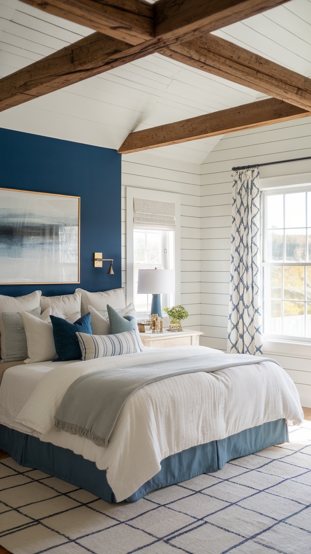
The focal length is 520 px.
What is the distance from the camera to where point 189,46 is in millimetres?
2660

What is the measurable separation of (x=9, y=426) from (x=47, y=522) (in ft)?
3.63

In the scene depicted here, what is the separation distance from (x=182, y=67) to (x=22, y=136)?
1607mm

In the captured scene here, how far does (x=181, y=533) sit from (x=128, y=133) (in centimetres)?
386

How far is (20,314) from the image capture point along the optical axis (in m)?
4.11

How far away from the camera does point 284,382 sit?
400cm

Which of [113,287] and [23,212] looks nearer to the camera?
[23,212]

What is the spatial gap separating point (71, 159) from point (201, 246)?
7.09 feet

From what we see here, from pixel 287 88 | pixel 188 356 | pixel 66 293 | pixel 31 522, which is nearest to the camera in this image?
pixel 31 522

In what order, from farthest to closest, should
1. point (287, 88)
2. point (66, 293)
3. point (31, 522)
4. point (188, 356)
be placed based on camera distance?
point (66, 293), point (188, 356), point (287, 88), point (31, 522)

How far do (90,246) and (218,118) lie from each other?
1758mm

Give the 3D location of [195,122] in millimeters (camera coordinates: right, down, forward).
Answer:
(347, -1361, 4555)

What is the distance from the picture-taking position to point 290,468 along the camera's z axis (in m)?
3.60

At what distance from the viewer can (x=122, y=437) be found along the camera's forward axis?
9.50ft

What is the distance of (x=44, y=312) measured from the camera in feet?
14.2

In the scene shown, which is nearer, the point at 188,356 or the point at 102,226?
the point at 188,356

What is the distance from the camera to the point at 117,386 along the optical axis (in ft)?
10.3

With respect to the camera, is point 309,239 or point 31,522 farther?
point 309,239

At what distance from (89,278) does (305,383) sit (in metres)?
2.44

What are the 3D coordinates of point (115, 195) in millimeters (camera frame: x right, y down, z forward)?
(-417, -849, 5410)

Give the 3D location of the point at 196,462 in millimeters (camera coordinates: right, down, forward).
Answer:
(269, 1211, 3381)

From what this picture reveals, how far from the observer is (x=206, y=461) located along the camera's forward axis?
345 centimetres

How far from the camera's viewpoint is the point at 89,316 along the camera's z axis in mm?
4352
